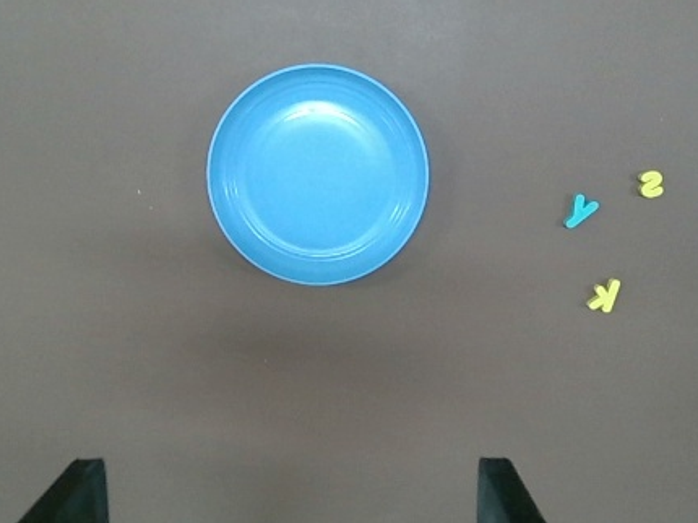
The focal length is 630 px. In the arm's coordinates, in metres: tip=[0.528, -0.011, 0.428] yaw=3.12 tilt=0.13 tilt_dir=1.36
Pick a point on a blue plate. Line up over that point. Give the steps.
Blue plate: pixel (317, 161)
Going straight down, the gripper lands at: (334, 201)
Gap right in the picture ≈ -0.015 m
Gap up in the picture ≈ 0.037 m
Picture right, in the arm's axes = (cos(yaw), sin(yaw)) = (cos(3.12), sin(3.12)) = (-1.000, 0.022)
Picture up, in the arm's axes = (-sin(yaw), cos(yaw)) = (-0.022, -1.000)
Move = gap right · picture right + gap up · picture up = -0.015 · (-1.000, 0.022) + 0.037 · (-0.022, -1.000) = (0.014, -0.037) m
Target = tip + move = (0.528, -0.011) + (0.014, -0.037) = (0.542, -0.048) m
Length of the move = √(0.014² + (-0.037)²) = 0.040 m
Lined up before moving (within 0.02 m)? 0.040 ≥ 0.02, so no
